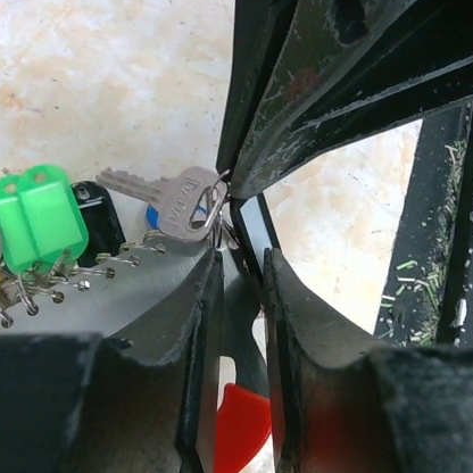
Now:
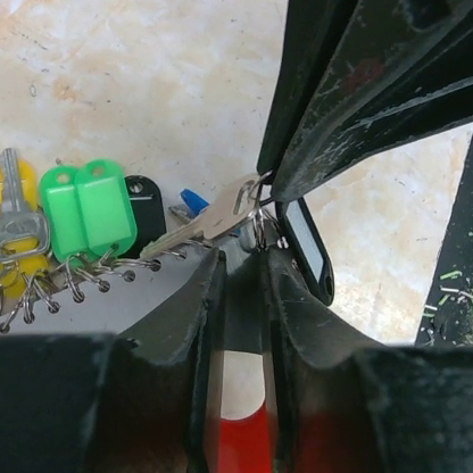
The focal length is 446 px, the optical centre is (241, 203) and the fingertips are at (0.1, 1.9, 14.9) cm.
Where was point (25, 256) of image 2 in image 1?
out of view
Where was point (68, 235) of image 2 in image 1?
[20, 245]
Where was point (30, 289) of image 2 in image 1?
out of view
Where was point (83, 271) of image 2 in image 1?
[36, 287]
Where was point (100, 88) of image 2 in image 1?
[47, 94]
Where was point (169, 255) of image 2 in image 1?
[123, 263]
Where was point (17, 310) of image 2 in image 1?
out of view
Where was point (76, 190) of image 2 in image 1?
[20, 198]
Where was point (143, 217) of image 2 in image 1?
[94, 222]
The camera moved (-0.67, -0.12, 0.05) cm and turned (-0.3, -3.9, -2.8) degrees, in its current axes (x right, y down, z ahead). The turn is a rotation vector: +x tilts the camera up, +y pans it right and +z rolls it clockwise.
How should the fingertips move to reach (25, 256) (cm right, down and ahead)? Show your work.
In image 1: out of view, so can't triangulate
Depth by eye ~ 18.1 cm
Right of the camera = (x - centre x) * depth / focal length = (25 - 241) * 18.1 / 446 = -8.8 cm
Down from the camera = (y - centre y) * depth / focal length = (256 - 203) * 18.1 / 446 = 2.2 cm
Offset = (right, down, depth) - fingertips = (-8.8, 2.2, 18.1) - (0.1, 1.9, 14.9) = (-8.9, 0.3, 3.2) cm
Between the fingers? no
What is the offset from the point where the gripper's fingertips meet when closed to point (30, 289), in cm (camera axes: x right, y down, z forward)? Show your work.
In image 1: out of view, so can't triangulate
Depth by eye ~ 16.7 cm
Right of the camera = (x - centre x) * depth / focal length = (30 - 241) * 16.7 / 446 = -7.9 cm
Down from the camera = (y - centre y) * depth / focal length = (289 - 203) * 16.7 / 446 = 3.2 cm
Offset = (right, down, depth) - fingertips = (-7.9, 3.2, 16.7) - (0.1, 1.9, 14.9) = (-8.0, 1.3, 1.8) cm
Between the fingers? no
